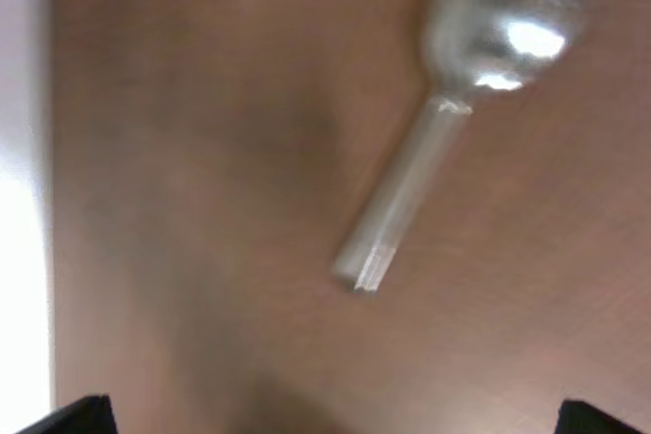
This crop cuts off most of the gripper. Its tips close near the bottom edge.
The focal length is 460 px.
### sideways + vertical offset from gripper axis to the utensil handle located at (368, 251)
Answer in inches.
To center the utensil handle located at (368, 251) on the tool axis, the gripper moves 1 inch to the right and 1 inch down.

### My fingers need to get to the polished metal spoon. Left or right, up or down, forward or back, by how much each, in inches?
That's 2 inches to the right, 3 inches up and 5 inches forward.

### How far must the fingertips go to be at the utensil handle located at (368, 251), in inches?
About 6 inches from the utensil handle.

